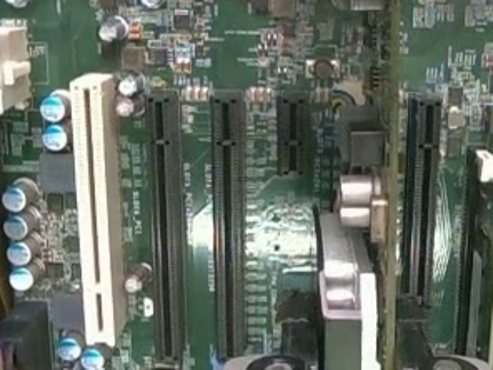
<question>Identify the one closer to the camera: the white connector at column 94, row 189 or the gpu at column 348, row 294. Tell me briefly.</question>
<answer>It's the gpu.</answer>
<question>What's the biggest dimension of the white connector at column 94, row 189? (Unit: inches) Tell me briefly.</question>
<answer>It's about 3.5 inches long.</answer>
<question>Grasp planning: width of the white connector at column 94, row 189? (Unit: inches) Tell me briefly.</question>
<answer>roughly 0.5 inches</answer>
